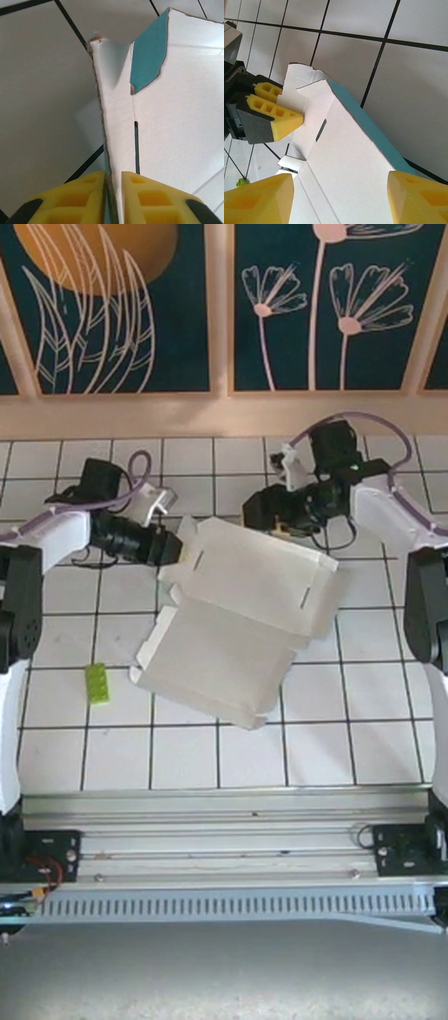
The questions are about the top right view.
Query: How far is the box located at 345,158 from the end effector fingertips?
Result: 10.7 cm
